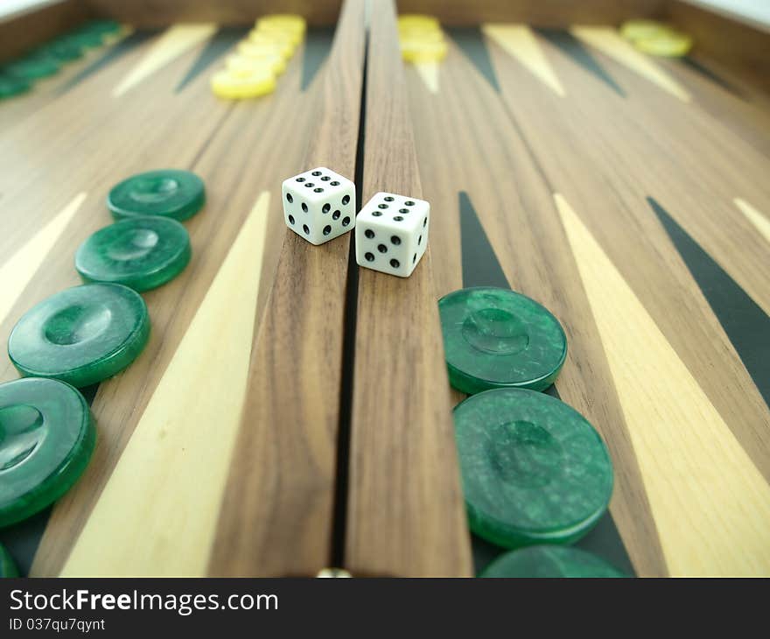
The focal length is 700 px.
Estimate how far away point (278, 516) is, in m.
0.121
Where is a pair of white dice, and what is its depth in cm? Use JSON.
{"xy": [374, 222], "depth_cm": 15.8}
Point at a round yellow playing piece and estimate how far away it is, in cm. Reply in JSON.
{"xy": [243, 84], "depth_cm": 31.9}
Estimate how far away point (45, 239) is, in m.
0.221
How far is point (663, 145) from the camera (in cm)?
28.8
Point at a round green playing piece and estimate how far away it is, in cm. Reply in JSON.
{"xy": [529, 467], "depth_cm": 14.4}
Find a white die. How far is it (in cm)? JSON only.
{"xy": [392, 234], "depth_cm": 15.6}
